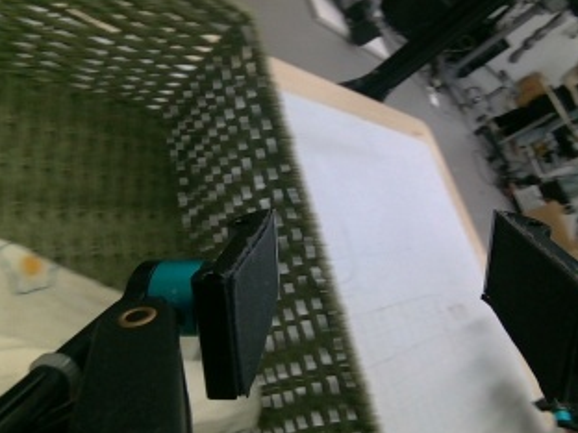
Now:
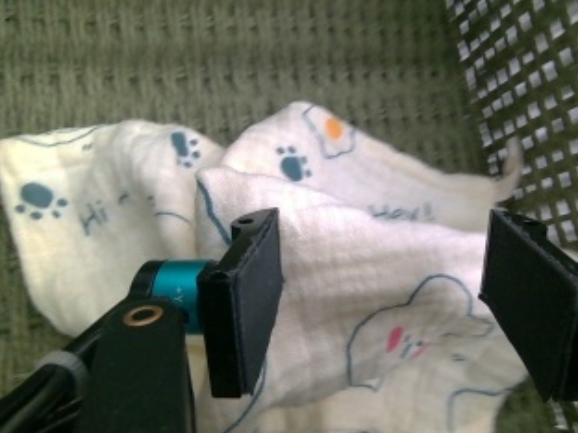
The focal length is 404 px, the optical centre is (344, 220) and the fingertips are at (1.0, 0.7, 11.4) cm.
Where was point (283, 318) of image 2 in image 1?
out of view
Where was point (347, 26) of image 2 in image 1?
[67, 168]
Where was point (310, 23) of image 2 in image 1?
[23, 161]
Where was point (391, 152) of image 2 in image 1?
[97, 287]
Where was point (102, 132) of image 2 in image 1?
out of view
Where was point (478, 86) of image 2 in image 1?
[193, 228]
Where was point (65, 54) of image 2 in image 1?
out of view
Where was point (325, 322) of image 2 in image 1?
out of view
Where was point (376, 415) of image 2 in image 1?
out of view
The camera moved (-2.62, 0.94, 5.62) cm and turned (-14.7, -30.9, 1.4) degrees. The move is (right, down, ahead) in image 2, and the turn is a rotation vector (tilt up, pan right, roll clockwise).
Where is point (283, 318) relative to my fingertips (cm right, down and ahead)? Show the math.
Match in image 1: out of view, so can't triangulate
Estimated depth ≈ 12.7 cm
Right of the camera = (x − centre x) × depth ÷ focal length = (283 − 344) × 12.7 ÷ 404 = -1.9 cm
Down from the camera = (y − centre y) × depth ÷ focal length = (318 − 220) × 12.7 ÷ 404 = 3.1 cm
Offset = (right, down, depth) − fingertips = (-1.9, 3.1, 12.7) − (1.0, 0.7, 11.4) = (-2.9, 2.4, 1.3) cm
Between the fingers? no
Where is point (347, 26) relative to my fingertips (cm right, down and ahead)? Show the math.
Match in image 1: (67, 168)
Lens distortion: small
Corrected for the turn = (67, 168) rotated by (14.7, 30.9, -1.4) degrees = (310, 78)
Parallax in y = 78 − 26 = 52 px
Pixels from centre = 78 − 220 = -142 px
Depth = (focal length × move down − pixels from centre × move ahead) ÷ parallax = (404 × 0.94 − (-142) × 5.62) ÷ 52 = (379.76 − (-798.04)) ÷ 52 = 1177.8 ÷ 52 = 22.6 cm
Right of the camera = (x − centre x) × depth ÷ focal length = (347 − 344) × 22.6 ÷ 404 = 0.2 cm
Down from the camera = (y − centre y) × depth ÷ focal length = (26 − 220) × 22.6 ÷ 404 = -10.9 cm
Offset = (right, down, depth) − fingertips = (0.2, -10.9, 22.6) − (1.0, 0.7, 11.4) = (-0.8, -11.6, 11.2) cm
Between the fingers? no
